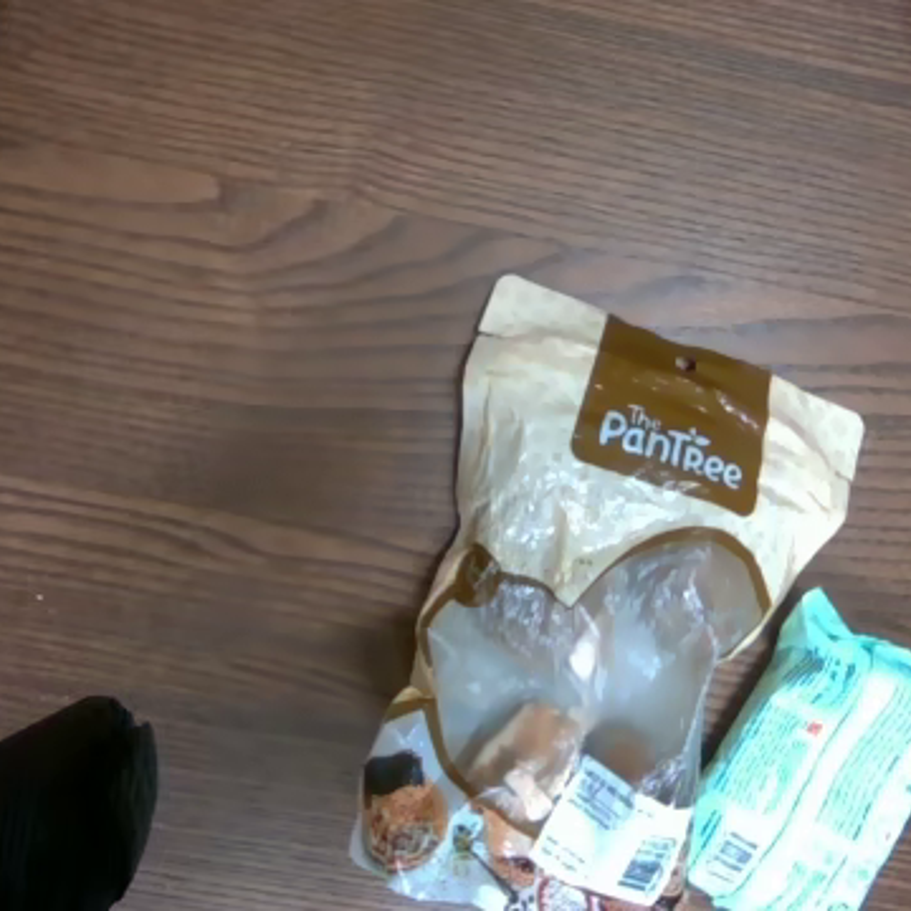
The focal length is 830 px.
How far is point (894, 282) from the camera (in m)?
0.33
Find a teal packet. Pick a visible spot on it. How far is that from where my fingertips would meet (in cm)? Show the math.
Where the fingertips would meet: pixel (529, 748), depth ≈ 9.5 cm
Teal packet: pixel (823, 757), depth ≈ 30.3 cm
Forward = object depth - fingertip depth = 30.3 - 9.5 = 20.8 cm
Right of the fingertips ≈ 10.7 cm
Down from the fingertips ≈ 7.7 cm
Total distance = sqrt(forward^2 + right^2 + down^2) = sqrt(20.8^2 + 10.7^2 + 7.7^2) = 24.6 cm
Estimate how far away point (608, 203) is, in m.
0.32
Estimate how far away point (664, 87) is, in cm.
31.9
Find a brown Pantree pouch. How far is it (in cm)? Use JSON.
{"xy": [608, 608], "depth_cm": 28.4}
